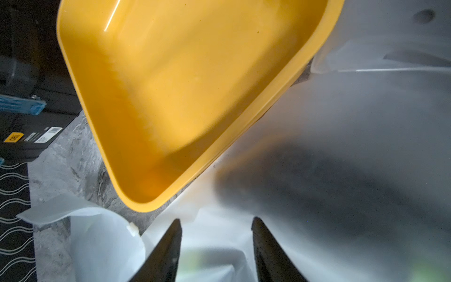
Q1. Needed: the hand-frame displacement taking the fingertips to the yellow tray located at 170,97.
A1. left 6.9 cm; up 3.6 cm; forward 15.9 cm

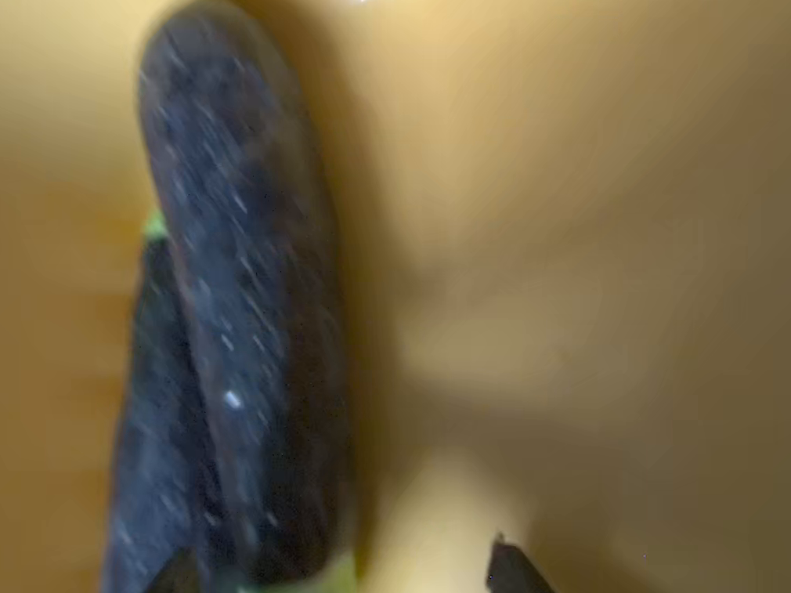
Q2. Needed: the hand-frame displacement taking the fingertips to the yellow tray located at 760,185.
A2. right 6.7 cm; up 6.2 cm; forward 2.1 cm

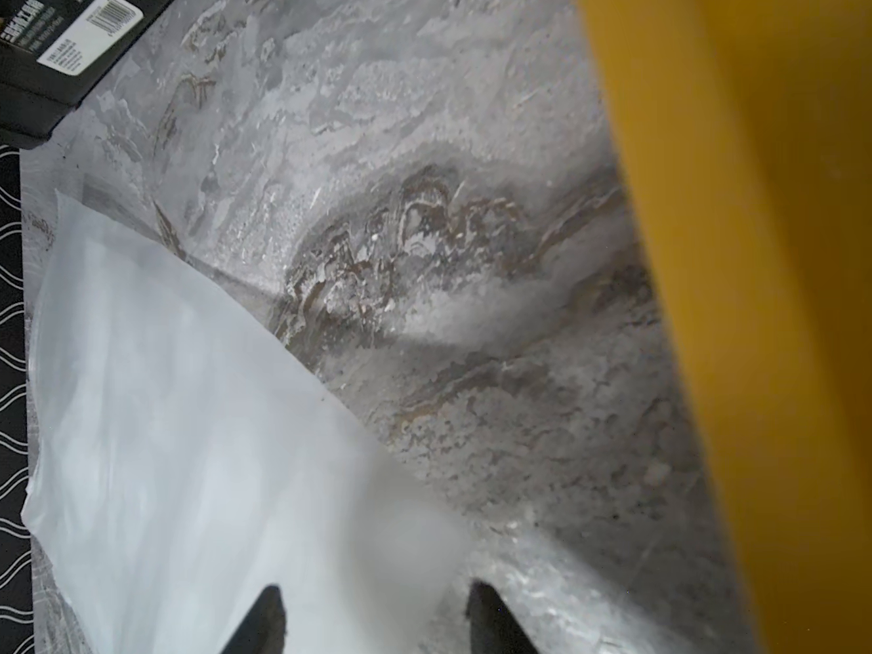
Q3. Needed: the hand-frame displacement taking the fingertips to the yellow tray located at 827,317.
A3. right 7.7 cm; up 6.0 cm; forward 0.9 cm

